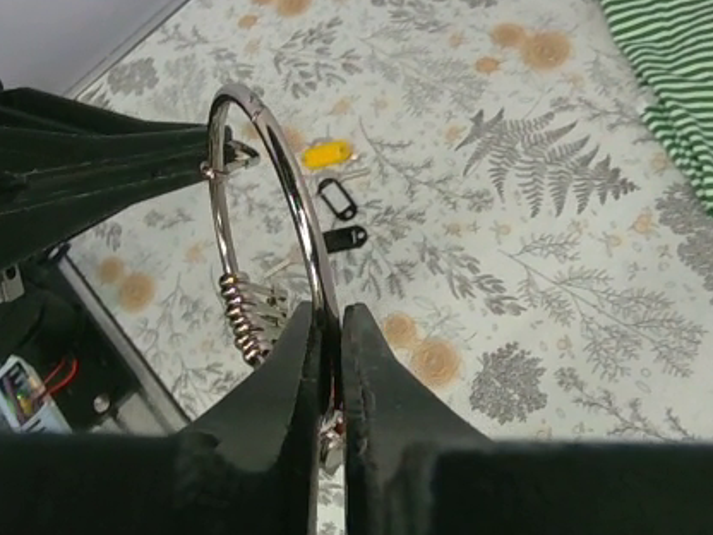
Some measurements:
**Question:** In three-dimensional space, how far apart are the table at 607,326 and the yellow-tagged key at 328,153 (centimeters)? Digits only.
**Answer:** 29.1

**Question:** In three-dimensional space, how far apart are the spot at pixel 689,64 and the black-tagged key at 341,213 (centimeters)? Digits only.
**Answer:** 32.8

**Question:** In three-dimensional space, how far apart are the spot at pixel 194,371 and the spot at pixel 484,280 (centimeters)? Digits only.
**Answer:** 26.3

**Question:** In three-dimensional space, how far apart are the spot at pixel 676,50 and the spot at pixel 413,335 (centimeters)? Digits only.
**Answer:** 34.0

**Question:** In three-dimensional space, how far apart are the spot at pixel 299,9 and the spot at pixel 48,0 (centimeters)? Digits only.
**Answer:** 28.2

